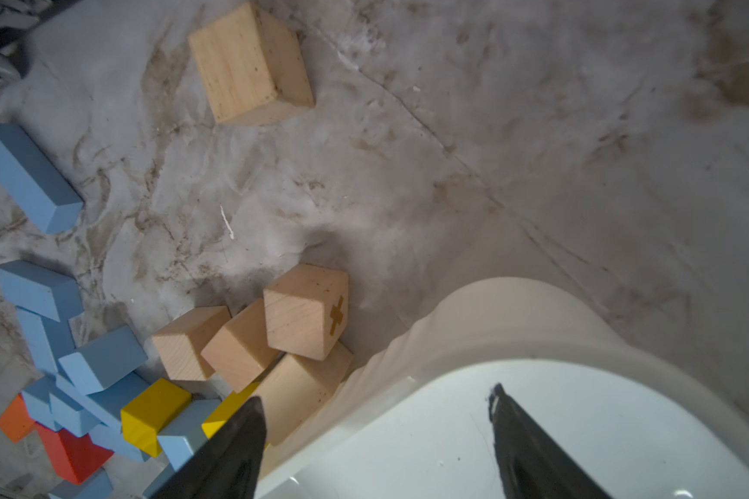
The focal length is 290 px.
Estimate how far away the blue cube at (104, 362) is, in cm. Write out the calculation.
True size ≈ 3.1 cm
Opposite edges: (92, 340), (115, 382)
Size in pixels = √((115 - 92)² + (382 - 340)²) = 48 px
Distance from the camera = focal length · true size / size in pixels = 290 · 3.1 / 48 = 18.7 cm
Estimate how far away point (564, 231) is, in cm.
11.6
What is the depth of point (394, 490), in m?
0.184
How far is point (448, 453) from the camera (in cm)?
16.3
